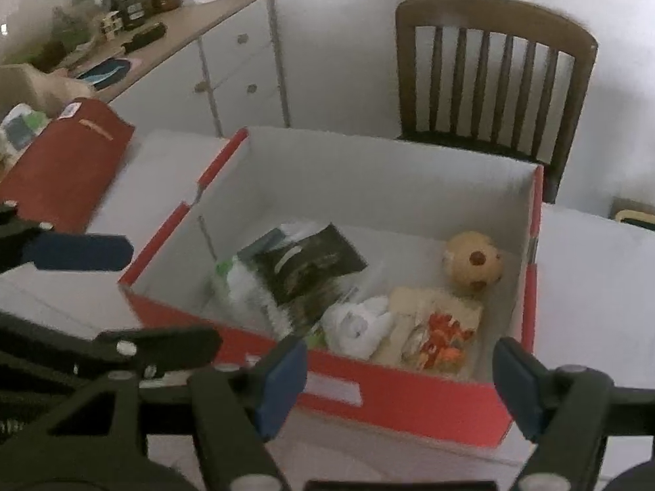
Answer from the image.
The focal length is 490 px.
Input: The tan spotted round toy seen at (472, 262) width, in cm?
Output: About 5 cm.
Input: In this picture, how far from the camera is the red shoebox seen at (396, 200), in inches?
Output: About 18 in.
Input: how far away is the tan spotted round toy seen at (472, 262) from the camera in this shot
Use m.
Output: About 0.39 m.
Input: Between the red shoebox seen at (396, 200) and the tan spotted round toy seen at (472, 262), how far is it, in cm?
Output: About 11 cm.
